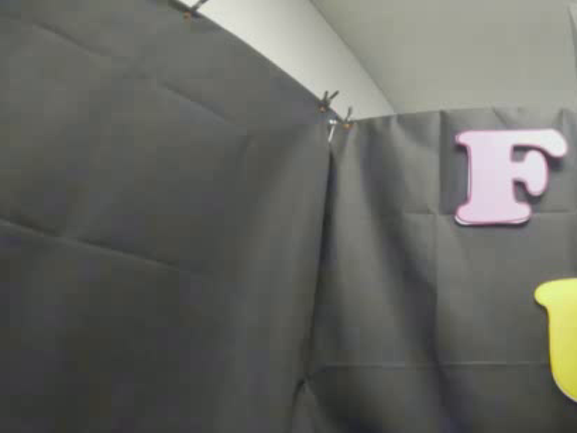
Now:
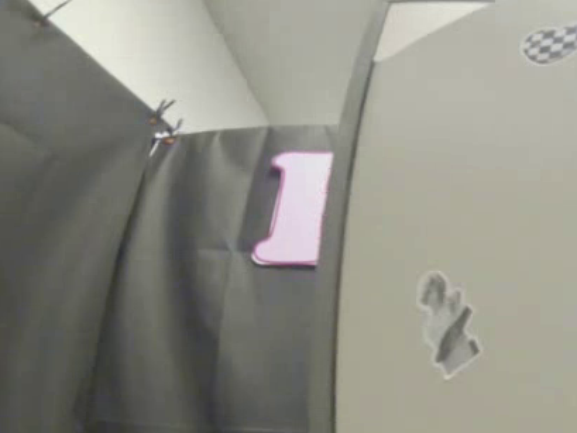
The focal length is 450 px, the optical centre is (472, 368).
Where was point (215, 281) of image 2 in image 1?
[424, 239]
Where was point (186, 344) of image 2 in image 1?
[405, 294]
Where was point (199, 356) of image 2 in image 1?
[419, 303]
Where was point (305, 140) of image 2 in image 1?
[477, 122]
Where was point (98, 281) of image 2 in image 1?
[304, 241]
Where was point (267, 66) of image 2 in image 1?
[386, 54]
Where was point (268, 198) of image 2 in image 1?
[459, 169]
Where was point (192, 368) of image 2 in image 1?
[413, 314]
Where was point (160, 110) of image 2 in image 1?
[326, 100]
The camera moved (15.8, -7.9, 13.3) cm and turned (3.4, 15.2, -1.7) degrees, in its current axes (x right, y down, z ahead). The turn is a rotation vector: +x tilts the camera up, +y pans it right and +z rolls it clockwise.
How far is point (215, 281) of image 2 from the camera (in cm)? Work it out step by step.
Match in image 1: (424, 239)
Lens distortion: too large to triangulate
Depth by eye: about 74.5 cm
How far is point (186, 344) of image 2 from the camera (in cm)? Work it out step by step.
Match in image 1: (405, 294)
Lens distortion: too large to triangulate
Depth by eye: about 70.8 cm
